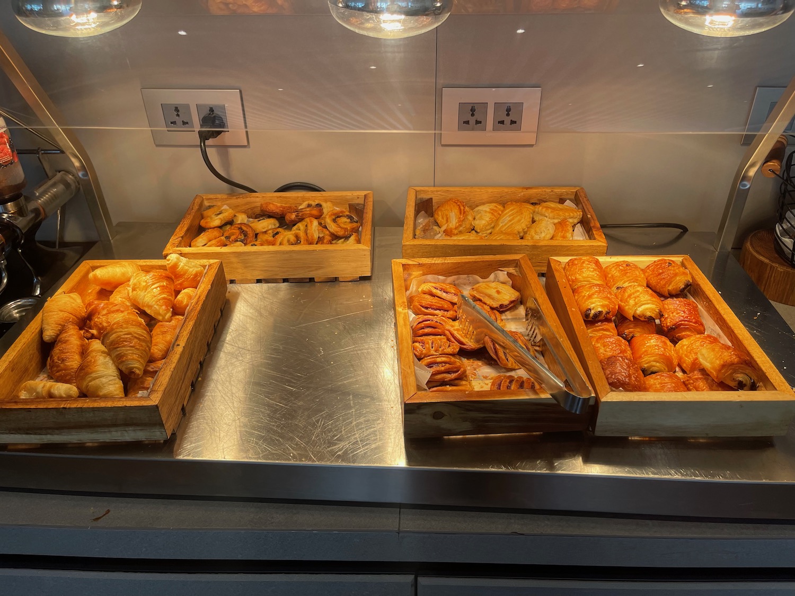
Okay, and how long is the wooden crate at (281, 255)? Round it. Say it as you would aloud.
=> Thirty centimetres
Need the white electrical outlet plate at (192, 101)'s length. Round it. Say it as you would aloud.
=> Thirteen centimetres
Depth estimate for the wooden crate at (281, 255), please. Round it. Say it as you would aloud.
=> One hundred eleven centimetres
